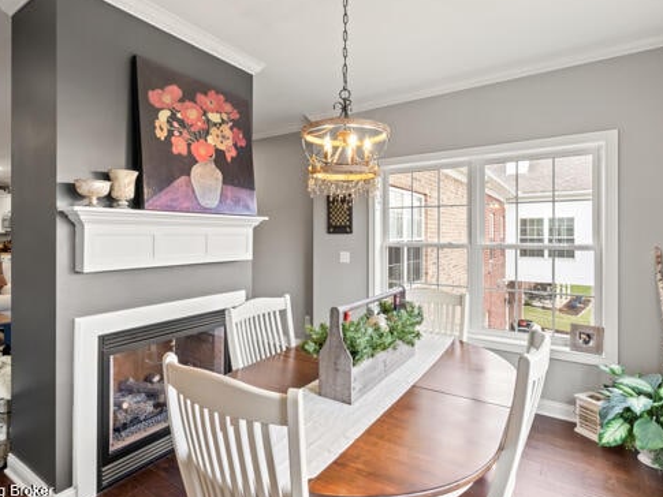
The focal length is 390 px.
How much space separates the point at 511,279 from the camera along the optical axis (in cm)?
331

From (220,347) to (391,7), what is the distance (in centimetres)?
249

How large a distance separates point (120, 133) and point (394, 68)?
207cm

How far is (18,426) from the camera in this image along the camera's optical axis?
2107mm

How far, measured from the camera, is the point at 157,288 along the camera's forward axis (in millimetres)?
2310

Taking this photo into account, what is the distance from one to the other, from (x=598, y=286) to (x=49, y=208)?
3577mm

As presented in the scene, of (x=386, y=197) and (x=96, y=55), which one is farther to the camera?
(x=386, y=197)

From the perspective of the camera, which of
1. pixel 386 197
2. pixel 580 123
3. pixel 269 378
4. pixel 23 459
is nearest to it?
pixel 269 378

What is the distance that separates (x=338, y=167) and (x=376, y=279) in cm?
214

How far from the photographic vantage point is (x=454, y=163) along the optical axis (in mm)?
3469

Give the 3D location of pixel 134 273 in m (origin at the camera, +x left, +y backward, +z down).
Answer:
(1.12, -2.17, 0.14)

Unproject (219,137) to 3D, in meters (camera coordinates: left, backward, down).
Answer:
(0.77, -2.63, -0.77)

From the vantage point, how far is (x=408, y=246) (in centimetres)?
374

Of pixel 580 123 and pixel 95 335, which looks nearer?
pixel 95 335

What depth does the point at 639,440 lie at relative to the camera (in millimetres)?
2184

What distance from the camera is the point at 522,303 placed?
3266 mm

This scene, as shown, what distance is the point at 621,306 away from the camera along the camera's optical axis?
2.80 m

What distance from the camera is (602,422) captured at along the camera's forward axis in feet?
7.84

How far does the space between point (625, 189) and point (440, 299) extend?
4.86ft

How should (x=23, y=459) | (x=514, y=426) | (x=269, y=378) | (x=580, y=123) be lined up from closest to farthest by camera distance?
(x=514, y=426) → (x=269, y=378) → (x=23, y=459) → (x=580, y=123)

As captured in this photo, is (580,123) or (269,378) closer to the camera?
(269,378)

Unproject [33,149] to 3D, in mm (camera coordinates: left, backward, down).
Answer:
(1592, -2002, -529)

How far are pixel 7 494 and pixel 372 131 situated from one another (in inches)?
111
